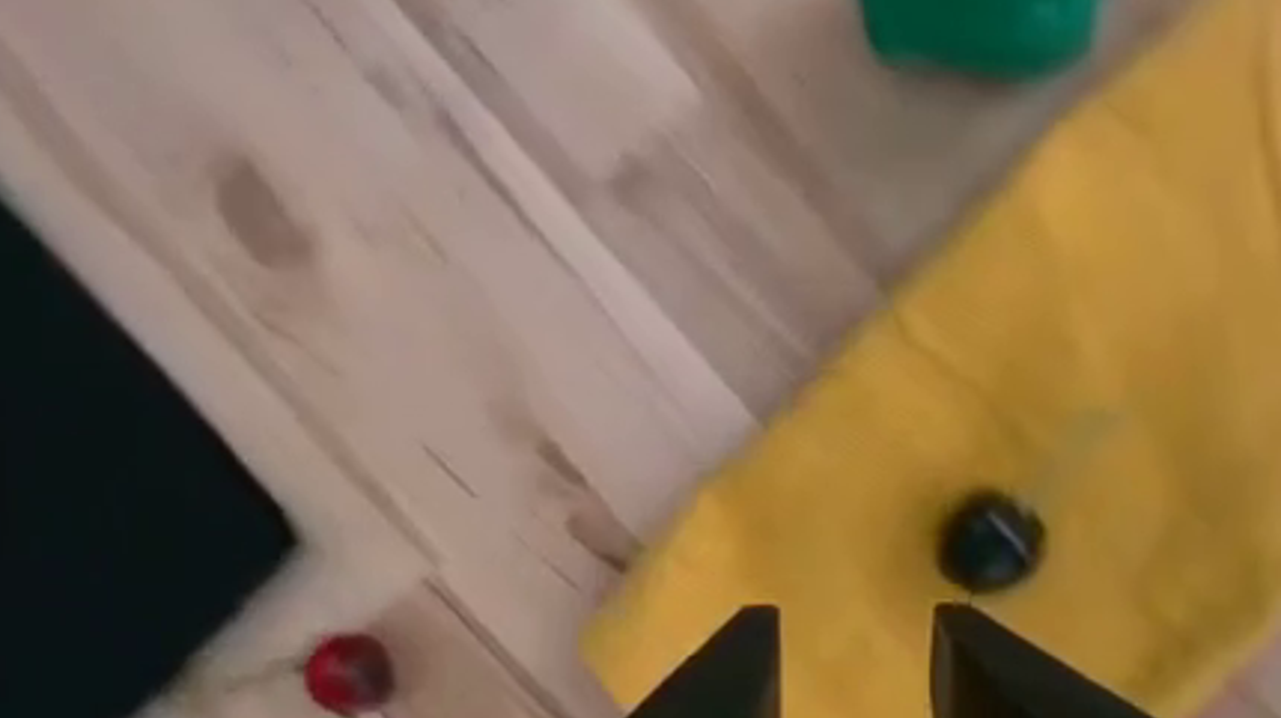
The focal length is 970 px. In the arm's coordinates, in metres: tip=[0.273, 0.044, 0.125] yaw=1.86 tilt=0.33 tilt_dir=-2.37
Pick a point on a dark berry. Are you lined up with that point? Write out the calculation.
Dark berry: pixel (990, 546)
Going straight down, the gripper lands at: (902, 522)
Error right in the picture ≈ 0.020 m
Error up in the picture ≈ -0.005 m
Picture right, in the arm's axes = (cos(yaw), sin(yaw)) = (cos(1.86), sin(1.86)) = (-0.285, 0.958)
Picture up, in the arm's axes = (-sin(yaw), cos(yaw)) = (-0.958, -0.285)
Move = error right · picture right + error up · picture up = 0.020 · (-0.285, 0.958) + (-0.005) · (-0.958, -0.285) = (-0.001, 0.021) m
Target = tip + move = (0.273, 0.044) + (-0.001, 0.021) = (0.272, 0.065) m
Distance to move = √((-0.001)² + 0.021²) = 0.021 m
Lined up (within 0.02 m)? 0.021 ≥ 0.02, so no
